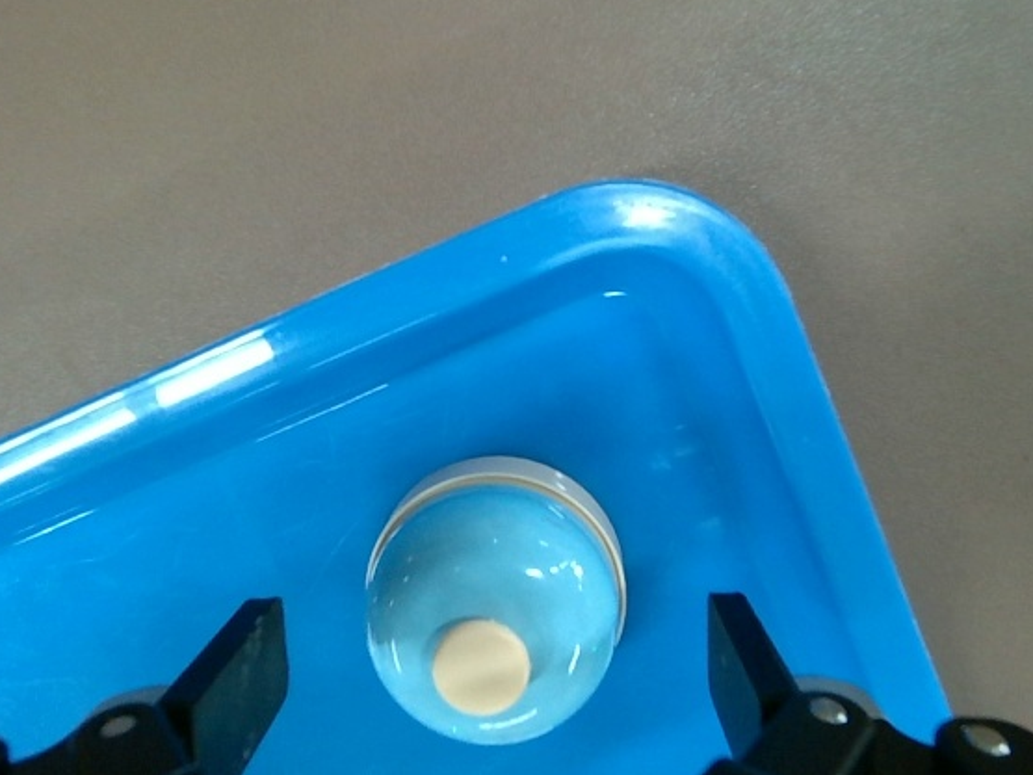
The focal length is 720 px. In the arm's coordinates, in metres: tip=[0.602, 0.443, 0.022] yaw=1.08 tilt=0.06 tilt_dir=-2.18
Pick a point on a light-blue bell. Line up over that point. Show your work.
Light-blue bell: pixel (496, 595)
Where the gripper would land: (496, 608)
Offset right in the picture ≈ 0.002 m
Offset up in the picture ≈ 0.010 m
Picture right, in the arm's axes = (cos(yaw), sin(yaw)) = (cos(1.08), sin(1.08)) = (0.471, 0.882)
Picture up, in the arm's axes = (-sin(yaw), cos(yaw)) = (-0.882, 0.471)
Move = offset right × picture right + offset up × picture up = 0.002 × (0.471, 0.882) + 0.010 × (-0.882, 0.471) = (-0.008, 0.006) m
Goal = tip + move = (0.602, 0.443) + (-0.008, 0.006) = (0.594, 0.449) m
Length of the move = √((-0.008)² + 0.006²) = 0.010 m
Already lined up (within 0.02 m)? 0.010 < 0.02, so yes
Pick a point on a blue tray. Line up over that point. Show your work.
Blue tray: pixel (504, 270)
Where the gripper would land: (496, 608)
Offset right in the picture ≈ 0.004 m
Offset up in the picture ≈ 0.076 m
Picture right, in the arm's axes = (cos(yaw), sin(yaw)) = (cos(1.08), sin(1.08)) = (0.471, 0.882)
Picture up, in the arm's axes = (-sin(yaw), cos(yaw)) = (-0.882, 0.471)
Move = offset right × picture right + offset up × picture up = 0.004 × (0.471, 0.882) + 0.076 × (-0.882, 0.471) = (-0.065, 0.039) m
Goal = tip + move = (0.602, 0.443) + (-0.065, 0.039) = (0.537, 0.482) m
Length of the move = √((-0.065)² + 0.039²) = 0.076 m
Already lined up (within 0.02 m)? 0.076 ≥ 0.02, so no
